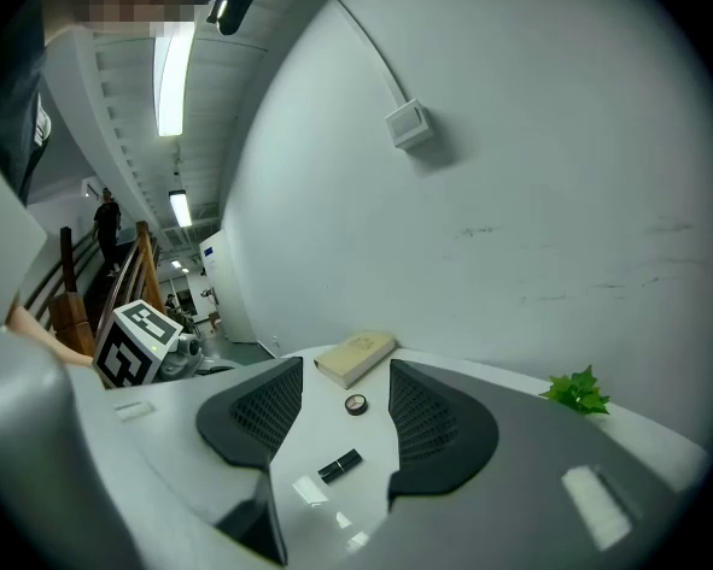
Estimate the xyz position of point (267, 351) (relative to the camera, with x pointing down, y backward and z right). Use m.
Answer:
(0.994, -2.440, -1.302)

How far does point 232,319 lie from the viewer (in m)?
2.883

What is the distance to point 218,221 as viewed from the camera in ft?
9.235

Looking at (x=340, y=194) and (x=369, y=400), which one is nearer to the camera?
(x=369, y=400)

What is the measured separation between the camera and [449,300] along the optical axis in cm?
42.4

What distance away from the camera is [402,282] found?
0.507 metres

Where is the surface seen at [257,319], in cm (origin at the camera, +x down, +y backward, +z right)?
(47.8, -221.0, -130.5)

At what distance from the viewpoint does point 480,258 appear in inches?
13.63

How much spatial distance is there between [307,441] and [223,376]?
0.374m

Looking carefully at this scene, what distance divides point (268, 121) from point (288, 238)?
0.725 metres

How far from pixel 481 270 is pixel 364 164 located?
414mm

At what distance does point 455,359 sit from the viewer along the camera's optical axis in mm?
443

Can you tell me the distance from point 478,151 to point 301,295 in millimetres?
976

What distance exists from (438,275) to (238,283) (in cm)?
304.3

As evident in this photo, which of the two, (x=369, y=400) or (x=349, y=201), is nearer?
(x=369, y=400)

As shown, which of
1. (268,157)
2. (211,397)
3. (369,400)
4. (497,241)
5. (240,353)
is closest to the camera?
(211,397)

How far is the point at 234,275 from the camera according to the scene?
2.610m

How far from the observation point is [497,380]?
328mm

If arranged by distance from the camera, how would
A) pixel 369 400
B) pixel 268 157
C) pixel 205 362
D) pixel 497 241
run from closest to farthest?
1. pixel 205 362
2. pixel 497 241
3. pixel 369 400
4. pixel 268 157

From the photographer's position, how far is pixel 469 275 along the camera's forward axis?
37.3cm

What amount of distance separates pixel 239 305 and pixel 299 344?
2119mm

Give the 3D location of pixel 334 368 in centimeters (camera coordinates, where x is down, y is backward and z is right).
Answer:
(23.0, -47.8, -5.8)
